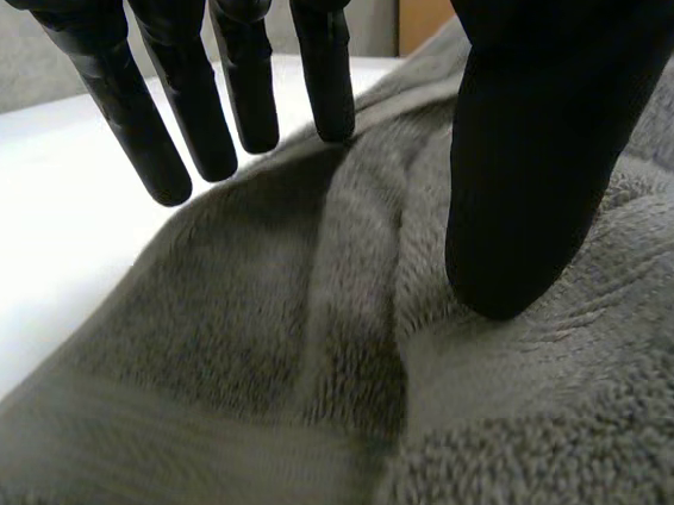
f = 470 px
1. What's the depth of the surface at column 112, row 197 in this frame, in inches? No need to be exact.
11 in or so.
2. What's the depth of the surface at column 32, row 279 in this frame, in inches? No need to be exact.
8 in or so.
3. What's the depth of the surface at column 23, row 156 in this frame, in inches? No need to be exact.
15 in or so.
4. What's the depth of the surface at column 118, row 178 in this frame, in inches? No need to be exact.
12 in or so.
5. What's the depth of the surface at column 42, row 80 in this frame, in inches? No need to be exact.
23 in or so.
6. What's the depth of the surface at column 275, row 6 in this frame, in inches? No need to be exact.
35 in or so.
